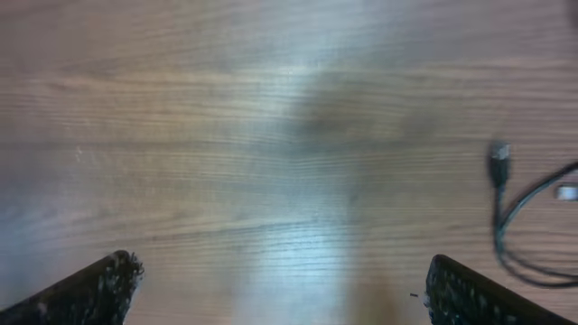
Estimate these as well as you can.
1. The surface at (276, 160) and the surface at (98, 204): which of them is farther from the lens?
the surface at (98, 204)
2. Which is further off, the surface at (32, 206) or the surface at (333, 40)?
the surface at (32, 206)
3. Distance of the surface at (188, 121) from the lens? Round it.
32 cm
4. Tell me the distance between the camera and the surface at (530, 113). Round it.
27 cm
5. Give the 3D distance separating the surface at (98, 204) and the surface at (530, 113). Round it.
48 cm
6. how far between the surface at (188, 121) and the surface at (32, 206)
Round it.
26 cm
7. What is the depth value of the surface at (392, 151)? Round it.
29 cm
